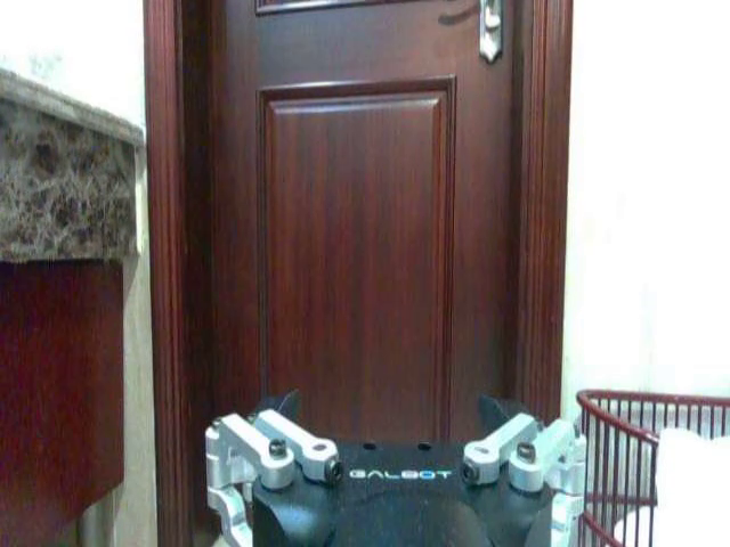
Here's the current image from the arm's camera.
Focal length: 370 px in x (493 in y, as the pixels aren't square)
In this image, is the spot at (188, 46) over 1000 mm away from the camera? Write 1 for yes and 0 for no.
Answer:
0
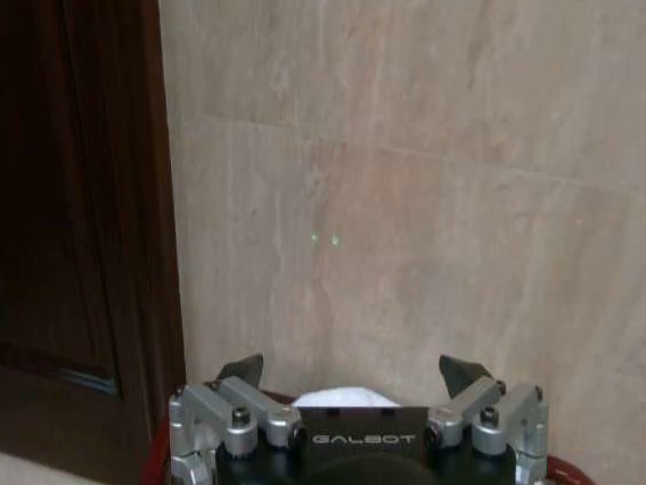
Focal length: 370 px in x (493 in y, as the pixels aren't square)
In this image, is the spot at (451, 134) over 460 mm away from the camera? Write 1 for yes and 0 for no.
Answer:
0
